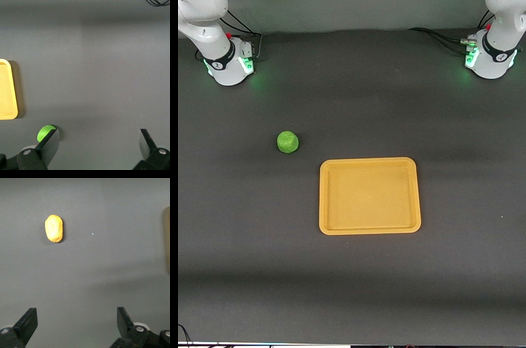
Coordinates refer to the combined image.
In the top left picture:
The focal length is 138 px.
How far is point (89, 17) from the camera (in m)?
0.557
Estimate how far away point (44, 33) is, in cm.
57.2
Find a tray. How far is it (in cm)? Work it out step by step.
Position in the image: (2, 88)
Edges: (4, 59), (4, 119)
Size in pixels = 119 - 59 = 60 px
Actual size: about 26.7 cm
Depth = focal length * actual size / size in pixels = 138 * 26.7 / 60 = 61.4 cm
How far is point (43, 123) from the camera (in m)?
0.629
